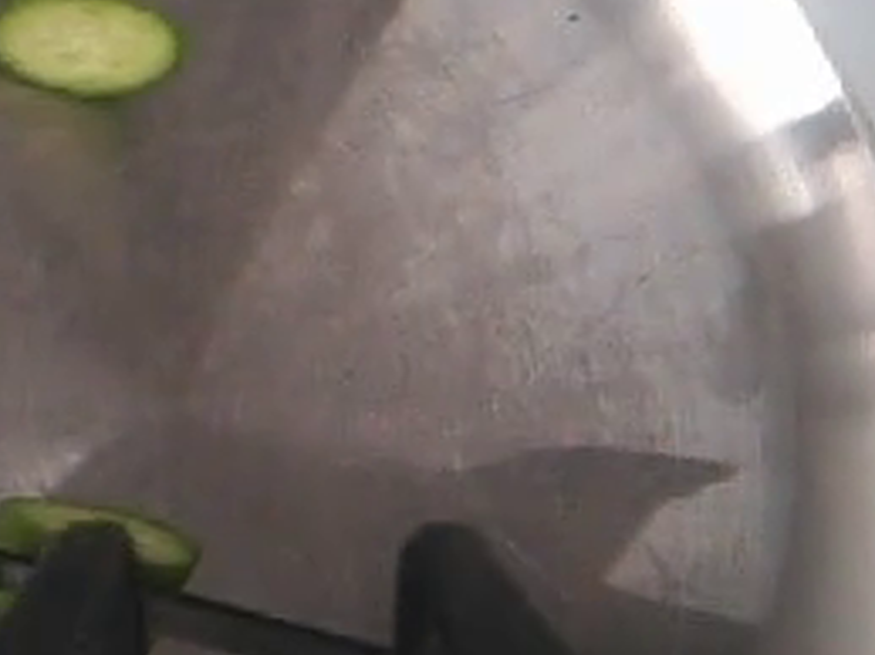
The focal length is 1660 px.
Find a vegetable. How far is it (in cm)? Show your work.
Position in the image: (72, 38)
Edge pixels: (4, 3), (158, 80)
Size in pixels = √((158 - 4)² + (80 - 3)²) = 172 px
True size ≈ 2.5 cm
Depth = focal length × true size / size in pixels = 1660 × 2.5 / 172 = 24.1 cm
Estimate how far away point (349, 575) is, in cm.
23.9
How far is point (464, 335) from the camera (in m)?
0.257
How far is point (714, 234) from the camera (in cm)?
27.9
